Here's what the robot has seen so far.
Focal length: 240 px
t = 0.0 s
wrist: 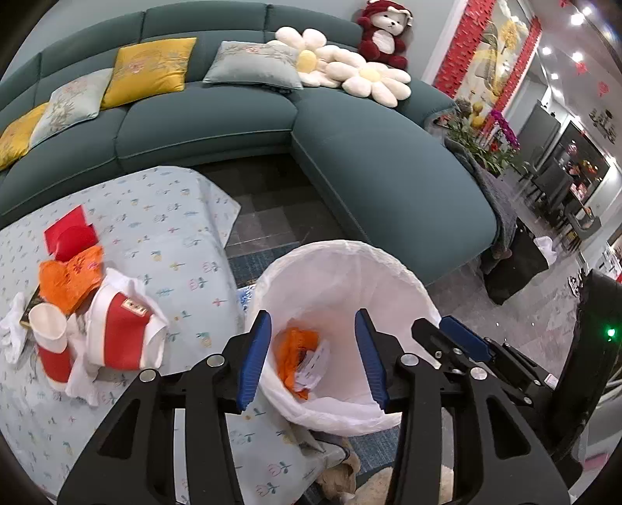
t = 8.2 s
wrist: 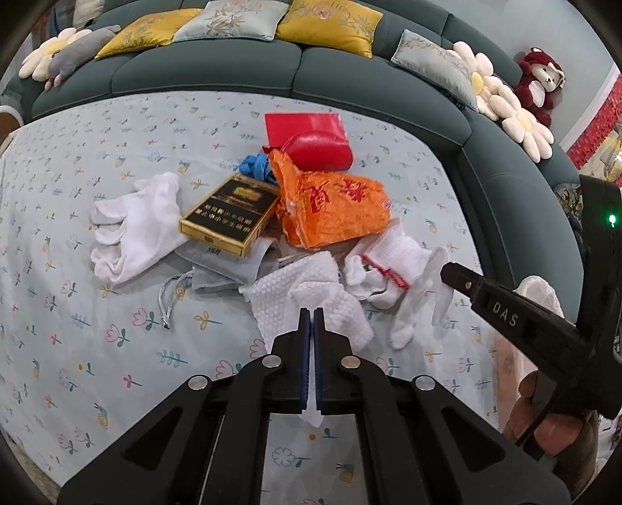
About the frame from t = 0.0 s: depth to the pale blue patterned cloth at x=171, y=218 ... 0.317 m.
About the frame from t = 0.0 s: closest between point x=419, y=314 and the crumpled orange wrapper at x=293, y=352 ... Point x=419, y=314.
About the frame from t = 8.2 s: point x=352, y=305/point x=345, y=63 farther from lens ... Point x=345, y=63.
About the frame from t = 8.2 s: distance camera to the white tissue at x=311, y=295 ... 0.159 m.
